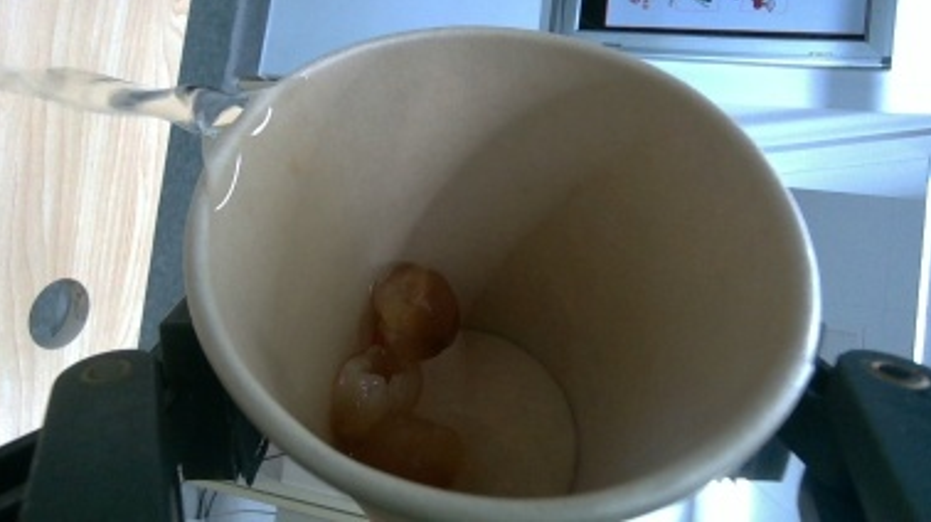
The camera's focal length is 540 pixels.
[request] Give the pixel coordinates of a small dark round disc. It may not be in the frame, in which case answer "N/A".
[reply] (57, 311)
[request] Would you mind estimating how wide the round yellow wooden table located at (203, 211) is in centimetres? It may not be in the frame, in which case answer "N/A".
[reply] N/A
